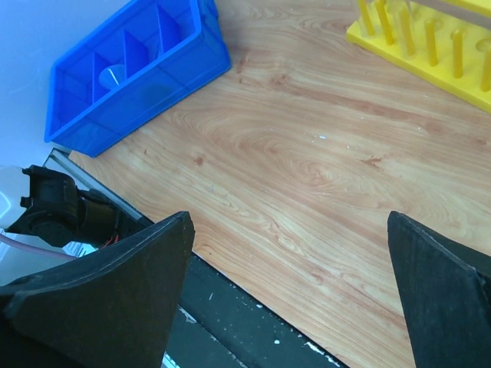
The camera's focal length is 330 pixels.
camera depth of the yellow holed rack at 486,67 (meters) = 0.300
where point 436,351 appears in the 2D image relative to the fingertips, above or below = below
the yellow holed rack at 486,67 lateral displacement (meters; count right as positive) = 0.185
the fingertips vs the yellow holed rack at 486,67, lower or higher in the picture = lower
